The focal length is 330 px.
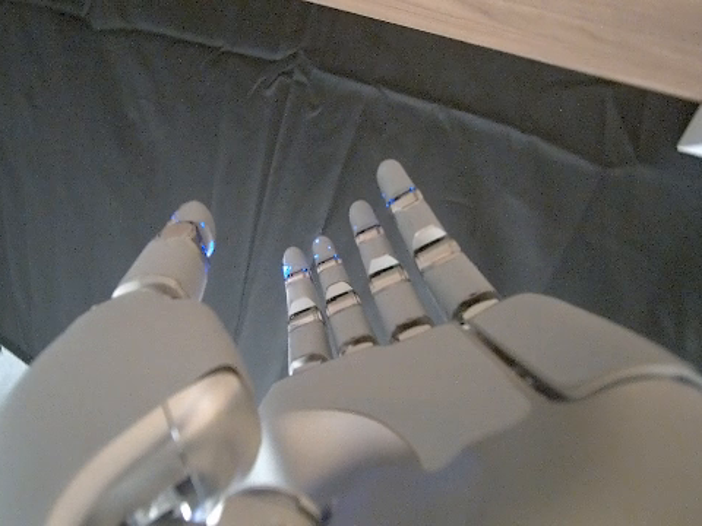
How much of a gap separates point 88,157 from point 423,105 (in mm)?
601

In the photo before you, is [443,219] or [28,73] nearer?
[443,219]

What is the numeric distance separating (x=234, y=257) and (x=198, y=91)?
0.807 feet

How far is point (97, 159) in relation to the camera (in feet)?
1.83

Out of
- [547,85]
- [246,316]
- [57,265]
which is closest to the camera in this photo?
[547,85]

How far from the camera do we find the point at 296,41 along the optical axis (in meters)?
0.45

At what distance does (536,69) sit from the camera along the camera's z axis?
41.9 centimetres

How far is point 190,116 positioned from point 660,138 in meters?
0.61

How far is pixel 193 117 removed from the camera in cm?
49.8

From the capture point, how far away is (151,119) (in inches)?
20.28

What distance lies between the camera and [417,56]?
42.9cm

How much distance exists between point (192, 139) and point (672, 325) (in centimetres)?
69.2

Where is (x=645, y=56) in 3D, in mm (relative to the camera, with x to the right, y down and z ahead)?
(278, -182, 355)

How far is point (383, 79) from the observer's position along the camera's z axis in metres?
0.44

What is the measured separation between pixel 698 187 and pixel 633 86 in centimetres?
12.6

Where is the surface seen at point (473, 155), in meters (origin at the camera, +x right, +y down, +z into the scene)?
(0.151, -0.125, 0.440)

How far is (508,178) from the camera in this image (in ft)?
1.44

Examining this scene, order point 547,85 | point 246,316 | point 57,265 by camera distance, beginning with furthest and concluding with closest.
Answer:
point 57,265, point 246,316, point 547,85

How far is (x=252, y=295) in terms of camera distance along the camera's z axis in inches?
21.25

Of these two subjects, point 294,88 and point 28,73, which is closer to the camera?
point 294,88

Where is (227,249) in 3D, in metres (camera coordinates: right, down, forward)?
(-0.212, -0.022, 0.532)

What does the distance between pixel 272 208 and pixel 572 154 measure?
1.289 feet

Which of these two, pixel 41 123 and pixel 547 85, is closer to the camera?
pixel 547 85
